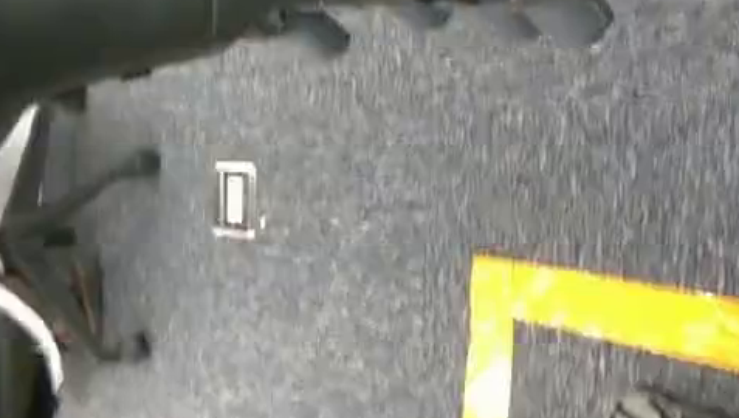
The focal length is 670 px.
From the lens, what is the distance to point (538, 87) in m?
0.524

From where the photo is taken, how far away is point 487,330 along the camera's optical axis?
0.566 meters

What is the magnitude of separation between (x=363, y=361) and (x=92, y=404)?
522 millimetres

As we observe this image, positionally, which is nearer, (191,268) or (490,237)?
(490,237)

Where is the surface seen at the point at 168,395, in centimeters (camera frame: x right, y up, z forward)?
(-25.2, -23.6, 86.6)

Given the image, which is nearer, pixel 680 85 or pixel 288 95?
pixel 680 85

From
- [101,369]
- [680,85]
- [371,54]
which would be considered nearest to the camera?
[680,85]

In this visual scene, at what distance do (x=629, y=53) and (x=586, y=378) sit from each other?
0.251m

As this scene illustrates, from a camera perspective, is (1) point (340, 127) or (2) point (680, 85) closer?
(2) point (680, 85)

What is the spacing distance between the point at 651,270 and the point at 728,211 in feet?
0.225

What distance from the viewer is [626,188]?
1.565ft

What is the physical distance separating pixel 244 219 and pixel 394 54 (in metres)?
0.267

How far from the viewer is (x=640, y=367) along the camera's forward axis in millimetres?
479

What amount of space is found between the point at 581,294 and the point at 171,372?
0.562m

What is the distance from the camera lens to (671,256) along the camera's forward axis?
1.499ft

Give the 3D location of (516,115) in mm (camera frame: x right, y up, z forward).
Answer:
(122, 77, 538)

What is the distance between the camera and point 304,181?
2.313ft

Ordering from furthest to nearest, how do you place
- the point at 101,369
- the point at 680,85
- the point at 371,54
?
the point at 101,369
the point at 371,54
the point at 680,85

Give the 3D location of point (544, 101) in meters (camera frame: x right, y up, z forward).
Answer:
(0.140, 0.086, 0.520)

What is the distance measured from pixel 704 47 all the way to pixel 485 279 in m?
0.251

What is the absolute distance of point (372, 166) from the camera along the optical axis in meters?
0.644

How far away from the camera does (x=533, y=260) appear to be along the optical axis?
0.531 metres

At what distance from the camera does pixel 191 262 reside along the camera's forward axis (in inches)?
32.66
